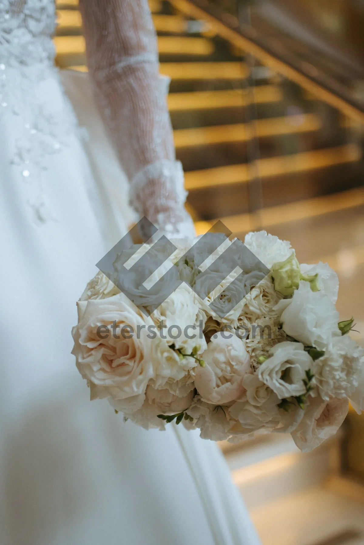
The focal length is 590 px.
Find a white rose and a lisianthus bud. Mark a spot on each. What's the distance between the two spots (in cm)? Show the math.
White rose: at (112, 352), depth ≈ 48.3 cm
Lisianthus bud: at (286, 275), depth ≈ 52.0 cm
Gap across the image ≈ 16.1 cm
Depth gap = 52.0 - 48.3 = 3.7 cm
Total distance = √(gap across the image² + depth gap²) = √(16.1² + 3.7²) = 16.5 cm
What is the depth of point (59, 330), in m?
0.678
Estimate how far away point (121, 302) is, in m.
0.484
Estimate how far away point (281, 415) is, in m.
0.495
